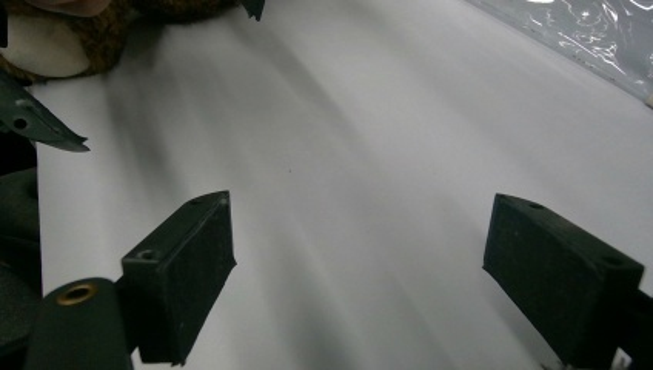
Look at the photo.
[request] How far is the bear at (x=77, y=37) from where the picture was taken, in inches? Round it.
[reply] 9in
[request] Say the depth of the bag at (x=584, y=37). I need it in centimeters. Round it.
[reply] 21cm
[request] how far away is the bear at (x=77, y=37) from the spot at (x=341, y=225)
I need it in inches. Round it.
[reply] 9in
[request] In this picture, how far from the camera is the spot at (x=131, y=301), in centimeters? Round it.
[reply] 6cm
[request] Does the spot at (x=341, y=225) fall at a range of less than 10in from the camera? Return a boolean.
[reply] True
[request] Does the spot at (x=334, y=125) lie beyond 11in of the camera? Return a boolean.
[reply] False
